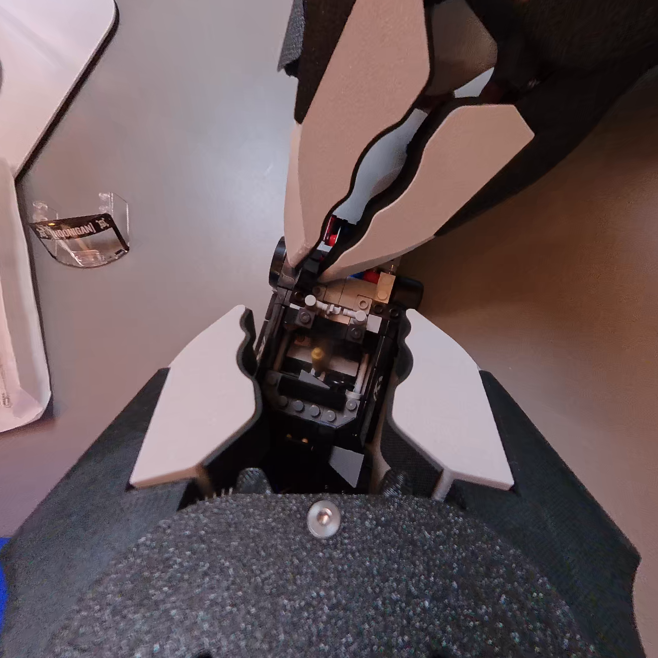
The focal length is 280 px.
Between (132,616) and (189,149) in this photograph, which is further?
(189,149)

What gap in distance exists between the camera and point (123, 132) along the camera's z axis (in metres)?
0.185

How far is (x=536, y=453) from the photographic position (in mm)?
65

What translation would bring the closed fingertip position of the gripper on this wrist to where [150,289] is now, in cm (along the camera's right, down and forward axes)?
(-11.0, -1.5, 2.8)

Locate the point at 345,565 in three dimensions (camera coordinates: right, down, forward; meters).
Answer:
(0.003, 0.037, 0.043)

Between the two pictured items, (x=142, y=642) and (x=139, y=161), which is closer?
(x=142, y=642)

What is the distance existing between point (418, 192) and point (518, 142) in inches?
1.29

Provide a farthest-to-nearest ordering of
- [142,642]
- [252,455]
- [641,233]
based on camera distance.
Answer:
1. [641,233]
2. [252,455]
3. [142,642]

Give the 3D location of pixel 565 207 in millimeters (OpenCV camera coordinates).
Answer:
(143, -73, 167)

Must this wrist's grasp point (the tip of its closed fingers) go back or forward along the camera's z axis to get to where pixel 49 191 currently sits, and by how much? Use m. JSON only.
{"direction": "forward", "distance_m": 0.038}

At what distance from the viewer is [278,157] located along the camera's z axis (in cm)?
17.9

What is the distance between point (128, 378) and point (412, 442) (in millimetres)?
172

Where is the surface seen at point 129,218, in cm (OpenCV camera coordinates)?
(-12.9, -7.2, 17.8)

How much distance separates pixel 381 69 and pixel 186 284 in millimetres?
146

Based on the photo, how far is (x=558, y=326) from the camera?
0.159m

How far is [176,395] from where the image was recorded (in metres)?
0.078

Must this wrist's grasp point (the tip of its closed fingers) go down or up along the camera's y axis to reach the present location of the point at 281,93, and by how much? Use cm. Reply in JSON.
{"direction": "up", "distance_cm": 14.7}

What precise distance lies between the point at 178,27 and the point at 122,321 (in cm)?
20.8

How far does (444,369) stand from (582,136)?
3.39 inches

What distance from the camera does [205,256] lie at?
0.173 meters

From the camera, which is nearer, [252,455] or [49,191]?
[252,455]

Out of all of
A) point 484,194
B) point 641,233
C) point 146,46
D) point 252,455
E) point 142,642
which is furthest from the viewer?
point 146,46

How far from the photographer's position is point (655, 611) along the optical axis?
0.140 m

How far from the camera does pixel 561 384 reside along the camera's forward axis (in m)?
0.155

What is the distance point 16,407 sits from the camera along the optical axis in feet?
0.519

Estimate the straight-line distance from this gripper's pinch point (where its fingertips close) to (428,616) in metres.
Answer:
0.117

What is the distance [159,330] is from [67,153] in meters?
0.139
